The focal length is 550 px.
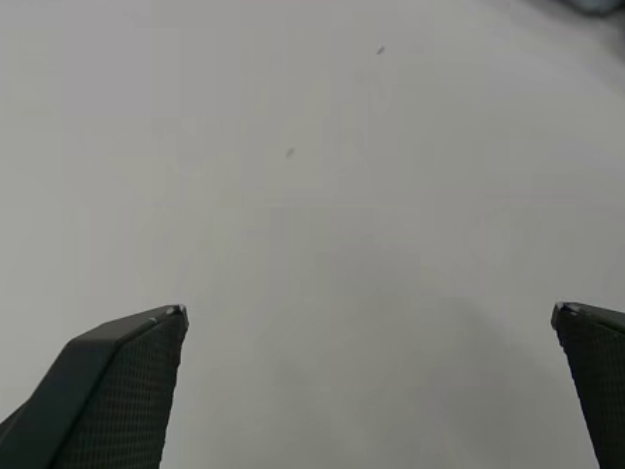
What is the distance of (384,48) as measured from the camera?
0.244 m

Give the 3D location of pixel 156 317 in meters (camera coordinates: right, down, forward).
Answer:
(-0.026, 0.014, 0.092)

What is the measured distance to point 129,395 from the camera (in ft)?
0.244

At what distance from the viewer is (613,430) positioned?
0.079 meters

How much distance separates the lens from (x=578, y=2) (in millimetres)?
268

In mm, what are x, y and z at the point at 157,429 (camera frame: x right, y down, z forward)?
(-24, 31, 86)

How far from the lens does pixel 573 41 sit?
25.0cm

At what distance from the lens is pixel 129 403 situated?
2.92 inches

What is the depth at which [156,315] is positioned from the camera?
0.305ft

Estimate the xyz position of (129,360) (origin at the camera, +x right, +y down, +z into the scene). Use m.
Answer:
(-0.025, 0.017, 0.075)

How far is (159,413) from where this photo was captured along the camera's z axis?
87mm

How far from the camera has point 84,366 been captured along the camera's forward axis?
0.069m
